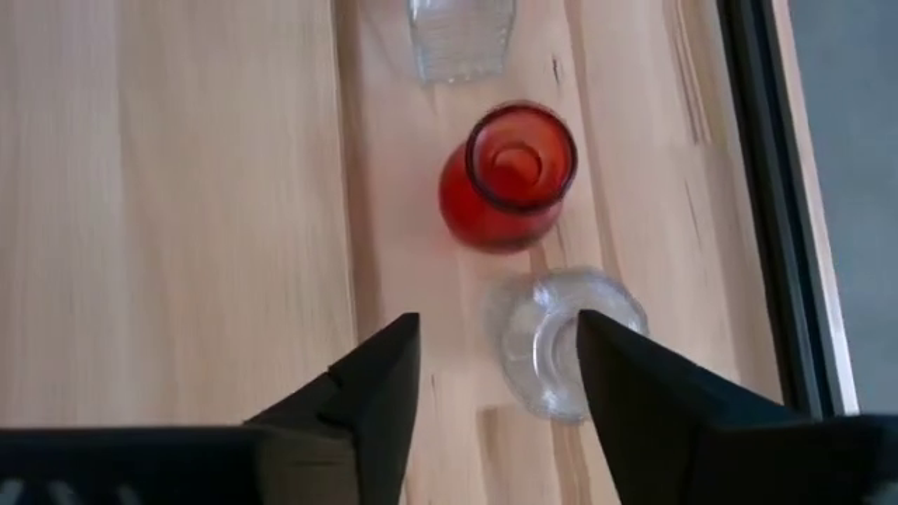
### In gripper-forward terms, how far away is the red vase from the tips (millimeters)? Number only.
82

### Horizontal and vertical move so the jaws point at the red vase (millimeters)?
right by 10 / up by 23

